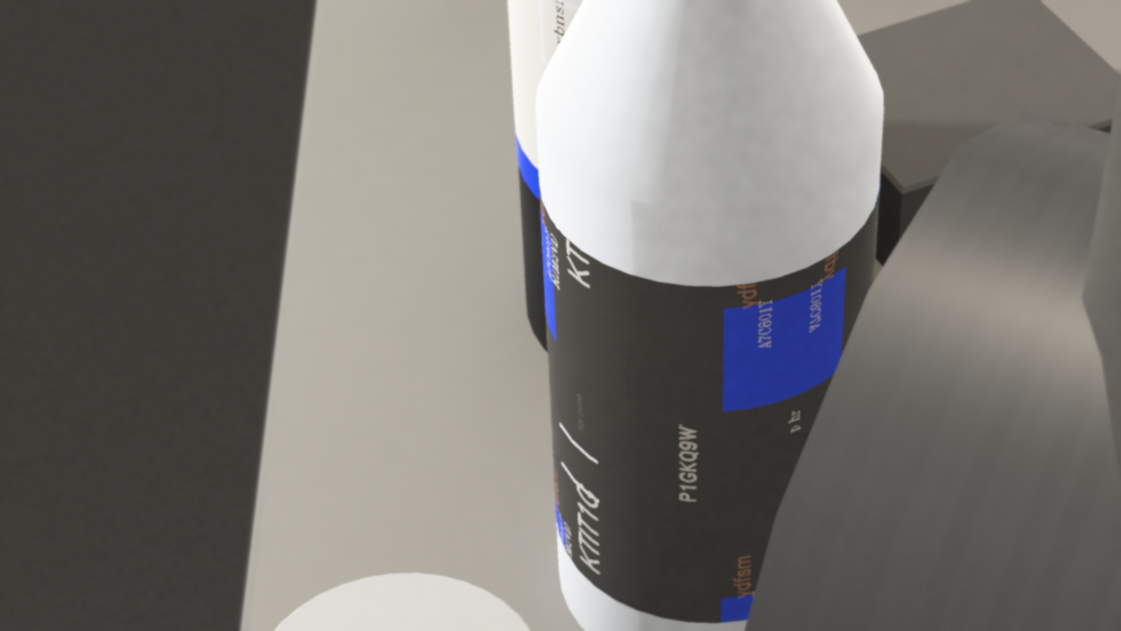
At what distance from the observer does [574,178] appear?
40.2cm

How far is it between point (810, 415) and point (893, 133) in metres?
0.127

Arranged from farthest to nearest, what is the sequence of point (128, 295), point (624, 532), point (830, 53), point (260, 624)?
point (128, 295), point (260, 624), point (624, 532), point (830, 53)

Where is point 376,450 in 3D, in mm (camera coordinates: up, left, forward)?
(-26, 36, 510)

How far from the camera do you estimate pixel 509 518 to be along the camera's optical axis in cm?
49.5

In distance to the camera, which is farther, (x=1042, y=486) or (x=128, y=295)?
(x=128, y=295)

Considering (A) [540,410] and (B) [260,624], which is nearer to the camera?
(B) [260,624]

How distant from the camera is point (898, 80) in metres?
0.553

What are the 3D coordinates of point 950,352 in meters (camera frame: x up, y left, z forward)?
(-0.003, -0.036, 0.240)

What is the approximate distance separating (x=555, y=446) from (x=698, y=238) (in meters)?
0.072

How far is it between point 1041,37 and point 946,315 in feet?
1.094

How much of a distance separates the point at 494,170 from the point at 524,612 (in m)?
0.131

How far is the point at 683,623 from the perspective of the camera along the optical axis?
454mm

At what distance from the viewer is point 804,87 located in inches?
15.40

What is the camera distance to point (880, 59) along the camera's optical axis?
559mm

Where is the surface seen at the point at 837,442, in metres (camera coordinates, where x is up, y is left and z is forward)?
(-0.012, -0.025, 0.239)

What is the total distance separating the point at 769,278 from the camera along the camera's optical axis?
0.403 metres

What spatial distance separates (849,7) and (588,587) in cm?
20.5

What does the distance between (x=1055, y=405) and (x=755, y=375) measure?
0.593ft

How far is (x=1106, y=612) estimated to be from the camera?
0.744 ft

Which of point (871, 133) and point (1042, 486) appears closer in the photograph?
point (1042, 486)

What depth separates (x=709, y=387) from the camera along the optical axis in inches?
16.39

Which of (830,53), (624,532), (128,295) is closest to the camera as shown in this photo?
(830,53)
